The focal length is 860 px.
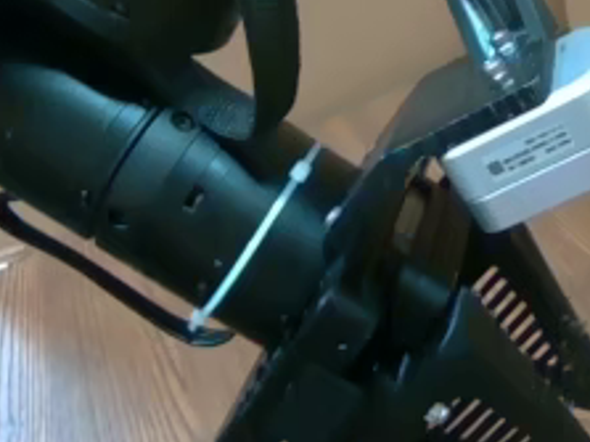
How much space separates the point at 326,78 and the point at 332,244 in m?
0.827

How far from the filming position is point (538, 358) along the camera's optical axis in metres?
0.262

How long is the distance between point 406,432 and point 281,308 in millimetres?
45

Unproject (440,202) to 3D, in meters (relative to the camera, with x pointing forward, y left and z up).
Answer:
(0.234, -0.041, 0.005)

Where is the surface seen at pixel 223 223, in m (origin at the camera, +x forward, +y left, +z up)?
(0.220, 0.017, 0.000)

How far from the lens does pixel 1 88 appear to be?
220 millimetres

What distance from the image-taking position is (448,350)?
20.3 cm

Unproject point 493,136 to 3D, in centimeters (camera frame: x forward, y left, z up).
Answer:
(19.2, -4.6, 1.9)

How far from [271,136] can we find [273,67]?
23 mm

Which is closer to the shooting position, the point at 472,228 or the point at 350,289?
the point at 350,289

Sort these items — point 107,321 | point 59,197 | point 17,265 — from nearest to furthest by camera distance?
point 59,197 < point 107,321 < point 17,265

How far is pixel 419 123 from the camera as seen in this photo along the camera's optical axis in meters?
0.212

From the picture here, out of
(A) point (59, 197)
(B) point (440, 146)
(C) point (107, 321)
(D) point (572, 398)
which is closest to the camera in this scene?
(B) point (440, 146)

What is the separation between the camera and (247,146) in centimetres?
22.4

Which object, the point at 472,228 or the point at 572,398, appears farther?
the point at 572,398

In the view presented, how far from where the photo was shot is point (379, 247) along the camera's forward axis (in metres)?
0.215

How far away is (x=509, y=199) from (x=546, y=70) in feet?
0.105

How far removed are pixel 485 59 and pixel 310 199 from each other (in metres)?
0.057

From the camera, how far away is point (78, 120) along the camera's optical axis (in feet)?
0.718

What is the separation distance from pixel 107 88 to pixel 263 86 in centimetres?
3.9

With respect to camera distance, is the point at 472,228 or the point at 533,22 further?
the point at 472,228

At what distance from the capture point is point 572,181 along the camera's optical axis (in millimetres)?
192

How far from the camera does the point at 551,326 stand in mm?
257
